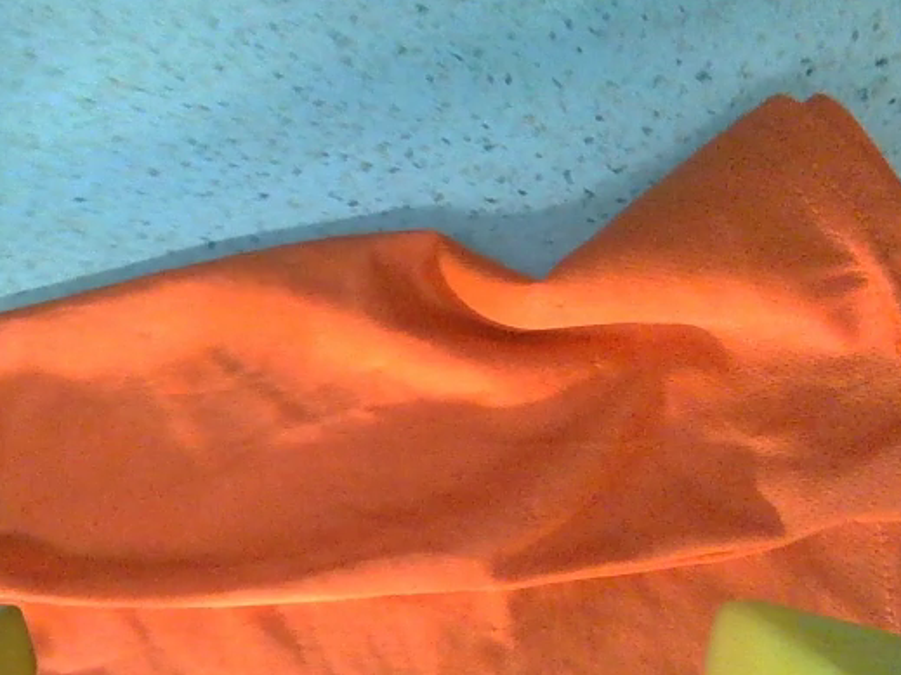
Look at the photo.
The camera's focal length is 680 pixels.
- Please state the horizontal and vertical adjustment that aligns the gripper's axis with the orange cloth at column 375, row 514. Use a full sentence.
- To center the orange cloth at column 375, row 514 on the tool axis, the gripper moves 0.4 cm to the right and 6.8 cm down.
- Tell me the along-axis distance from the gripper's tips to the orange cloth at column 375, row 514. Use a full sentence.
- The approach depth from the fingertips to the orange cloth at column 375, row 514 is about 11.8 cm.
